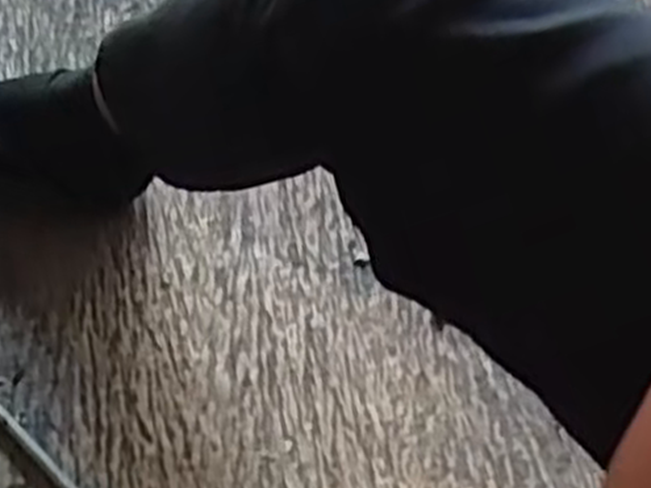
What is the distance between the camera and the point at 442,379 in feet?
2.682

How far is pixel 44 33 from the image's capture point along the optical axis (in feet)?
3.219

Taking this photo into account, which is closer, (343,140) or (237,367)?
(343,140)

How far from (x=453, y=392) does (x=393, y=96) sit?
1.328 ft

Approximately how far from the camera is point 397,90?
455 mm

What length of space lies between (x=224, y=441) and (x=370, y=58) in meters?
0.405

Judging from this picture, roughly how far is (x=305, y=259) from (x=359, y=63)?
1.388 ft

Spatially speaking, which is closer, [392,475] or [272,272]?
[392,475]

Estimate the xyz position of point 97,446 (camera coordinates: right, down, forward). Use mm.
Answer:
(-171, 151, 761)

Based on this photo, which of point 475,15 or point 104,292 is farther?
point 104,292

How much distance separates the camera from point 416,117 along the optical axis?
1.503 feet

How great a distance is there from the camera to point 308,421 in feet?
2.579

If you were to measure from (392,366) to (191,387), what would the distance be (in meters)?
0.161

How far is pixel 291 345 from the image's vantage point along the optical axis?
0.820 meters

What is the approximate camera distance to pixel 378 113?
1.506 feet

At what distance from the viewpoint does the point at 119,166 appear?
2.706 feet

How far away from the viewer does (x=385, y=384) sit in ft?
2.662

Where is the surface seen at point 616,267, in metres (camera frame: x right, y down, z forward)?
(0.133, 0.010, 0.482)

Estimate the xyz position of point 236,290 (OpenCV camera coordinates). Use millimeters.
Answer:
(-75, 38, 843)

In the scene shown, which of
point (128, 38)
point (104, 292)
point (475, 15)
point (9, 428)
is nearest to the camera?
point (475, 15)

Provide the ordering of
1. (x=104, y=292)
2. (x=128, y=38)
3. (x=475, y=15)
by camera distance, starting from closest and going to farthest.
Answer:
(x=475, y=15), (x=128, y=38), (x=104, y=292)

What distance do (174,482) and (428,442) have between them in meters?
0.193

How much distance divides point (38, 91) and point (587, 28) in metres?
0.504
